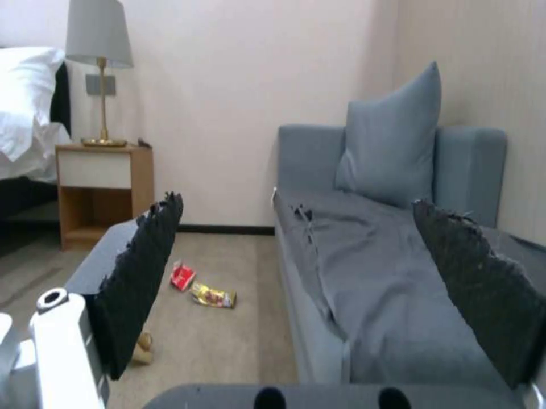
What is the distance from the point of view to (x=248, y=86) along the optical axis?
6.019ft

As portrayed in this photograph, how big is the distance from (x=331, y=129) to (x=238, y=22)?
0.786 meters

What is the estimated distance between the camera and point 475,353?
1.417ft

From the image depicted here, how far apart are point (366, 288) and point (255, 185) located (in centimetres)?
144.8

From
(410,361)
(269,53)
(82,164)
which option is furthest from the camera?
(269,53)

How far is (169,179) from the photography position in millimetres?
1878

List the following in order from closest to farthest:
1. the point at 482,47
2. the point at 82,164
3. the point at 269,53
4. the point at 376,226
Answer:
the point at 376,226 < the point at 482,47 < the point at 82,164 < the point at 269,53

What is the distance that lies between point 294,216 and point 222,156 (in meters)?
1.003

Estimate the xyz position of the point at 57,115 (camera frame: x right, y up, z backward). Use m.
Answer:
(-1.329, 0.417, -1.697)

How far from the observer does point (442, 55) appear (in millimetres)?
1408

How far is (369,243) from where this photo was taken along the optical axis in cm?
78.6

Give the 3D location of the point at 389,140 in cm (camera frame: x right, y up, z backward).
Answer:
(54.5, 22.8, -130.1)

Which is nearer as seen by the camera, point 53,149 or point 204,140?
point 53,149

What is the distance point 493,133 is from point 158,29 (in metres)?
1.816

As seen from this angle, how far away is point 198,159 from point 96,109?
2.222 ft

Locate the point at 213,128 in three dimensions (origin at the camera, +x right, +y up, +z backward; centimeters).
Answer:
(-40.3, 38.5, -185.7)

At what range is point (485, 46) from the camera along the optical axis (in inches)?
45.39

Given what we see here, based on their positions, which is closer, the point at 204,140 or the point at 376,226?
the point at 376,226

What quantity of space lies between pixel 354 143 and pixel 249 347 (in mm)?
1047

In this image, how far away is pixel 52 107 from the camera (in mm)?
1648

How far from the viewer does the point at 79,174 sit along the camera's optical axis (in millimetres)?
1490

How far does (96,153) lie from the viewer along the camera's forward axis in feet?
4.864

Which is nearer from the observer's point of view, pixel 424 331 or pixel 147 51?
pixel 424 331
